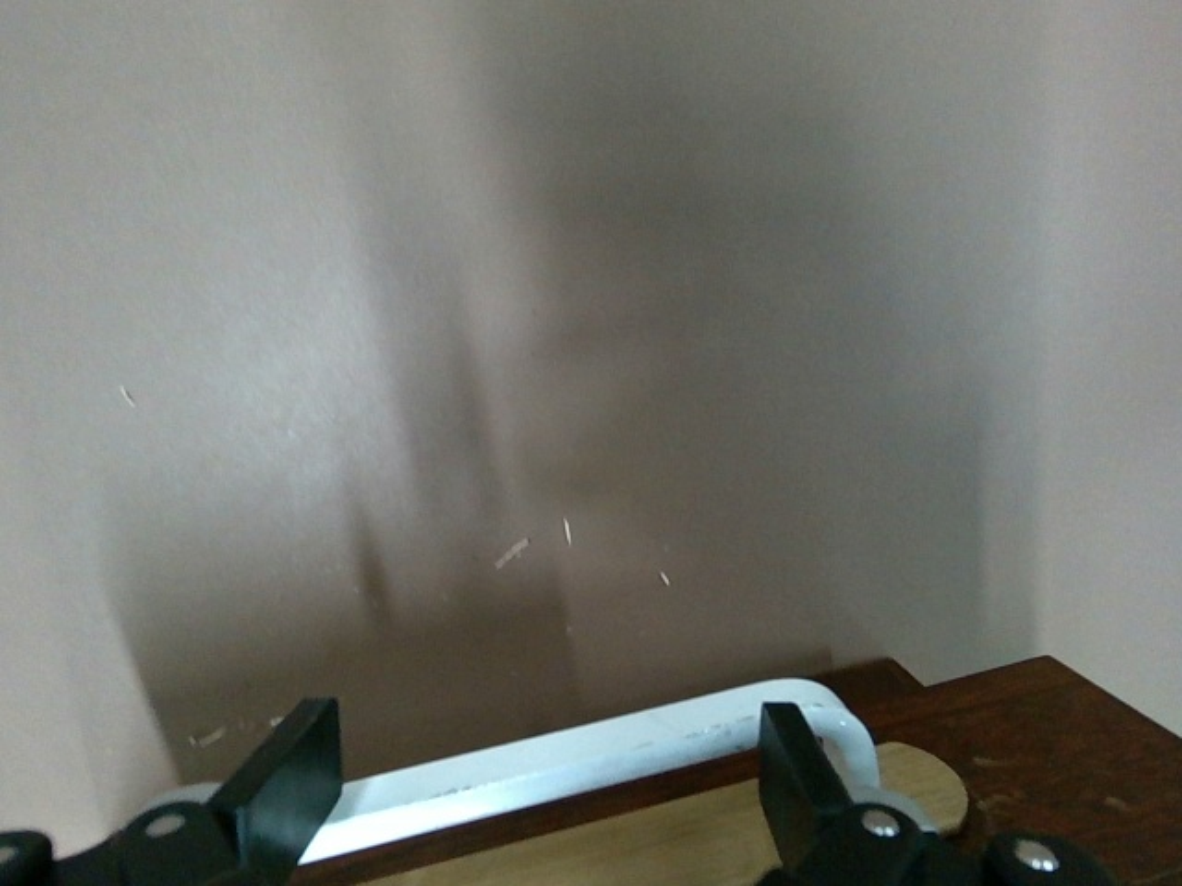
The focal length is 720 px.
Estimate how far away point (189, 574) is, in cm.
27.0
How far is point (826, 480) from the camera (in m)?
0.306
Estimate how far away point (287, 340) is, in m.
0.257
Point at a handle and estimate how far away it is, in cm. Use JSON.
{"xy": [610, 754], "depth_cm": 15.6}
